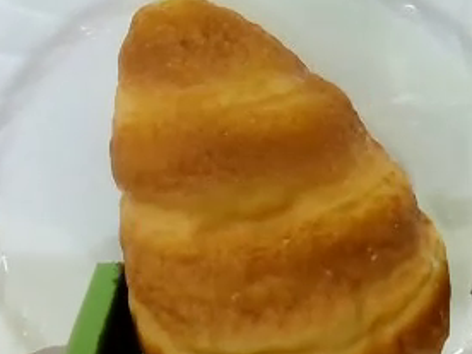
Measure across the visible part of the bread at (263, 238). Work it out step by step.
Physical size ≈ 6.5 cm
Opposite edges: (124, 256), (429, 217)
Size in the image = √((429 - 124)² + (256 - 217)²) = 307 px
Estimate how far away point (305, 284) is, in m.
0.109
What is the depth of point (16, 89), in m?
0.134
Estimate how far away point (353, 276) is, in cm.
11.1
